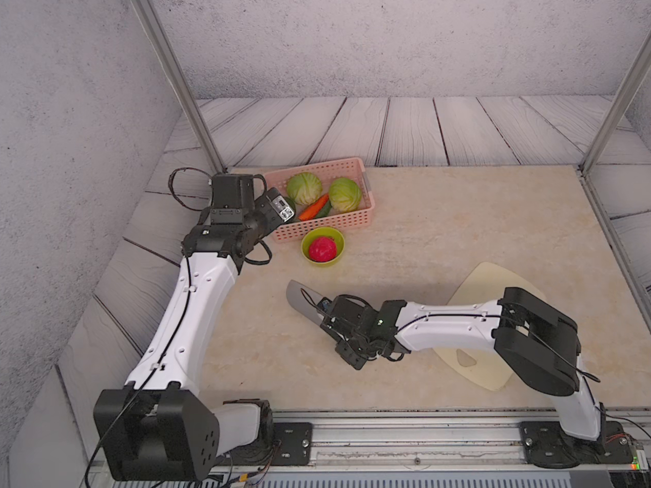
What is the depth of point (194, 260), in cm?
51.7
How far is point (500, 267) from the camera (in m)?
1.001
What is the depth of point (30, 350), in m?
0.599
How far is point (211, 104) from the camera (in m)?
1.093
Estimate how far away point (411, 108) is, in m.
1.104
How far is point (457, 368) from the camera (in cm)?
83.8
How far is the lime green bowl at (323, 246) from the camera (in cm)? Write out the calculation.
Edges: (300, 246), (346, 246)
Physical span ≈ 11.7 cm
Apparent span = 346 − 300 = 46 px
Focal length ≈ 390 px
Depth = focal length × physical span ÷ apparent span = 390 × 11.7 ÷ 46 = 99.2 cm
